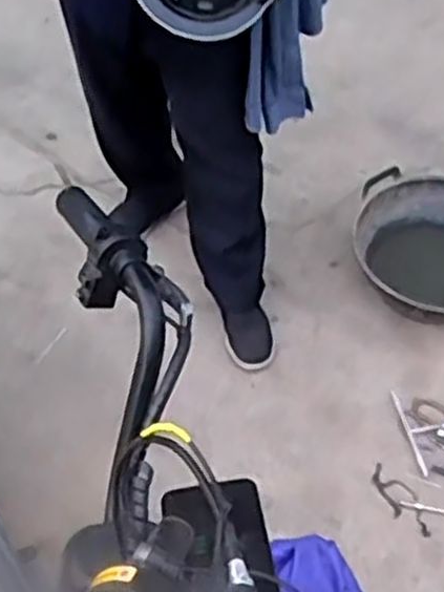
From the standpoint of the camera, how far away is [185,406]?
5.170ft

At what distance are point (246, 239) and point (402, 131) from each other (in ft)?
2.174

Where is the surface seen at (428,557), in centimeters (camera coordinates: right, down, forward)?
(35.6, 45.1, 141.3)

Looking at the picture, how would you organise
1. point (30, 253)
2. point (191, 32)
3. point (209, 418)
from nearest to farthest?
point (191, 32) → point (209, 418) → point (30, 253)

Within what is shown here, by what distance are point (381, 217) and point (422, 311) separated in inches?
9.81

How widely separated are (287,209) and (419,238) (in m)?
0.314

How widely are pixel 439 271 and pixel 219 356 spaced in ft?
1.690

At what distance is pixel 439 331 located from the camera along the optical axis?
5.469 ft

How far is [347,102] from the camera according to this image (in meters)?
2.121

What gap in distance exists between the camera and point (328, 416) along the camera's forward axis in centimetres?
158.4

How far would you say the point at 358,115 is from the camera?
2.101 metres

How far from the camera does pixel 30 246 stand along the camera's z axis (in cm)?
188.7

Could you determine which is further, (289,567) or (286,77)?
(286,77)

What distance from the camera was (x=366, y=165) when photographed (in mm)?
1987

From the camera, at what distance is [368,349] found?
1659 mm

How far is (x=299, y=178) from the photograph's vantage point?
197.7 centimetres

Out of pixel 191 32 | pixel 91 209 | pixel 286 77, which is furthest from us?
pixel 286 77

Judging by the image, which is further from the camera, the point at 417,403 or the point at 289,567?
the point at 417,403

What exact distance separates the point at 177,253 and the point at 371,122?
2.084ft

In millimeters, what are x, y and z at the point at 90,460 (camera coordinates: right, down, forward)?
(-234, 293, 1477)

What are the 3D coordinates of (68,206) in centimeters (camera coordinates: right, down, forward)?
(-15.0, -8.8, 81.6)

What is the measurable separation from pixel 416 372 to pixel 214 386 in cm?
40.0

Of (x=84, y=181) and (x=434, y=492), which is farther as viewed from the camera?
(x=84, y=181)
